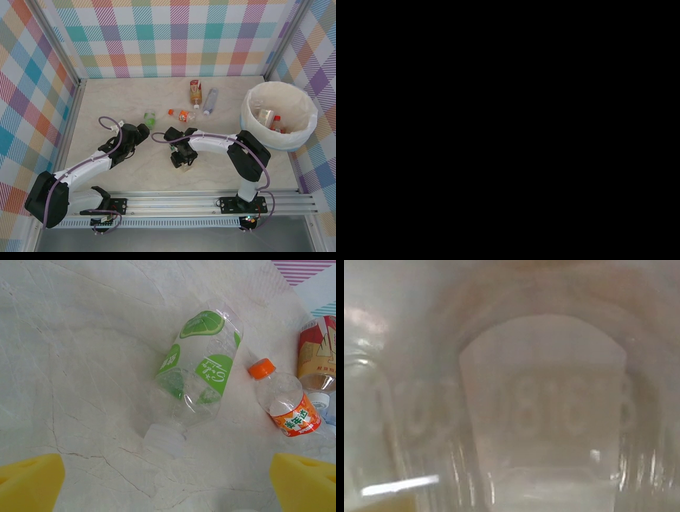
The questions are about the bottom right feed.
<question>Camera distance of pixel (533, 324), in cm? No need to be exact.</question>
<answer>8 cm.</answer>
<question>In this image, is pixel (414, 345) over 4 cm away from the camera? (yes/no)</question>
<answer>Yes.</answer>
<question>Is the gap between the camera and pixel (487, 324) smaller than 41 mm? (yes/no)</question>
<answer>No.</answer>
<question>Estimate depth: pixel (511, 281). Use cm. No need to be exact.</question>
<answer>8 cm.</answer>
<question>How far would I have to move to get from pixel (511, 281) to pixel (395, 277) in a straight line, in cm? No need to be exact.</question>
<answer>2 cm.</answer>
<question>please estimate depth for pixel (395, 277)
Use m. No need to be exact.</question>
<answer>0.08 m.</answer>
